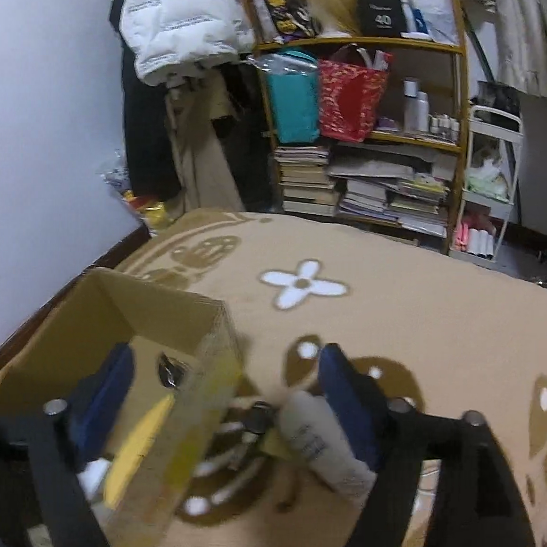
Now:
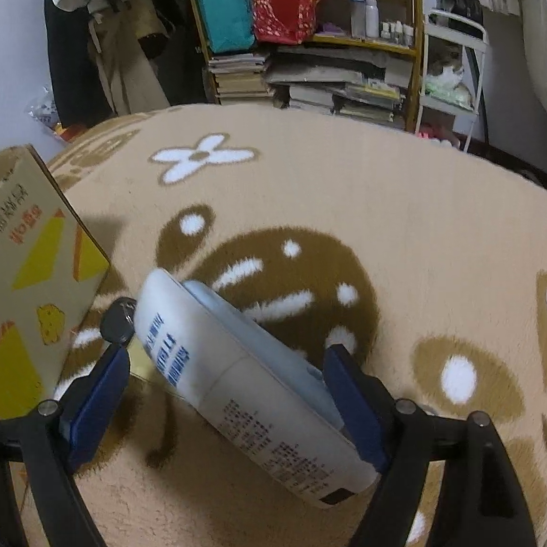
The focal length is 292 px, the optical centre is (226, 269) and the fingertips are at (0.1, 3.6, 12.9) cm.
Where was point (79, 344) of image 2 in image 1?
[224, 432]
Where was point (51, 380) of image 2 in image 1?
[200, 458]
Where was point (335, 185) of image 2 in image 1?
[405, 320]
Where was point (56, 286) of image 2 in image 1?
[218, 396]
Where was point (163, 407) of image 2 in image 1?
[291, 475]
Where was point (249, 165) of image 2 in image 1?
[344, 300]
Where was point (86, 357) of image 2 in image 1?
[229, 441]
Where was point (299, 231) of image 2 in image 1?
[381, 360]
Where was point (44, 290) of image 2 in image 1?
[213, 400]
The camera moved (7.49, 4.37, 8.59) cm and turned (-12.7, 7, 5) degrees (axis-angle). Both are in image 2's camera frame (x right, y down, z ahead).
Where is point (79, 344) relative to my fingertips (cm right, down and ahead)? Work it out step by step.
Match in image 1: (224, 432)
Lens distortion: too large to triangulate
Estimated depth ≈ 17.1 cm
Right of the camera ≈ -9.7 cm
Down from the camera ≈ 5.0 cm
Offset = (right, down, depth) − fingertips = (-9.7, 5.0, 17.1) − (0.1, 3.6, 12.9) = (-9.8, 1.4, 4.2) cm
Between the fingers? no
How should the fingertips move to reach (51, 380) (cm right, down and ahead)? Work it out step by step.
Match in image 1: (200, 458)
Lens distortion: too large to triangulate
Estimated depth ≈ 15.3 cm
Right of the camera ≈ -11.2 cm
Down from the camera ≈ 7.1 cm
Offset = (right, down, depth) − fingertips = (-11.2, 7.1, 15.3) − (0.1, 3.6, 12.9) = (-11.3, 3.5, 2.4) cm
Between the fingers? no
